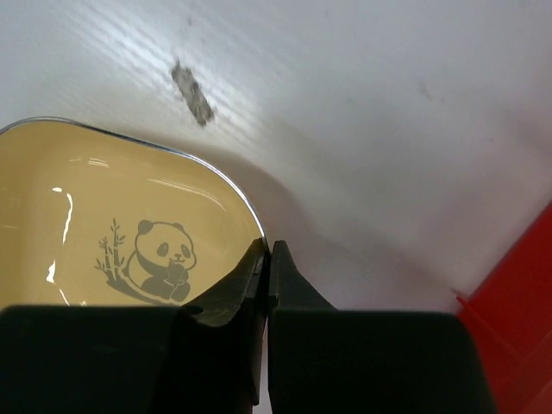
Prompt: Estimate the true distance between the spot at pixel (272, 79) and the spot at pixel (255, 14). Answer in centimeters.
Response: 3.1 cm.

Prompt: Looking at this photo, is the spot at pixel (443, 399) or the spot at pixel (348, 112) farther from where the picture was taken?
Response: The spot at pixel (348, 112).

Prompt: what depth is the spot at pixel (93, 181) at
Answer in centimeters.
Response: 17.2 cm.

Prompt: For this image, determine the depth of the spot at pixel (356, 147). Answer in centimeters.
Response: 17.3 cm.

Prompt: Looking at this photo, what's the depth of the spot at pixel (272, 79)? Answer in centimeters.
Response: 16.5 cm.

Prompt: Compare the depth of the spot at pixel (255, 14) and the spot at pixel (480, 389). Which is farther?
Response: The spot at pixel (255, 14).

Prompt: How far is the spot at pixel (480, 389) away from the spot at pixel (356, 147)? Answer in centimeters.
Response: 15.2 cm.

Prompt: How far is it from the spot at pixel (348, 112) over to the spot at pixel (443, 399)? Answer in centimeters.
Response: 15.5 cm.

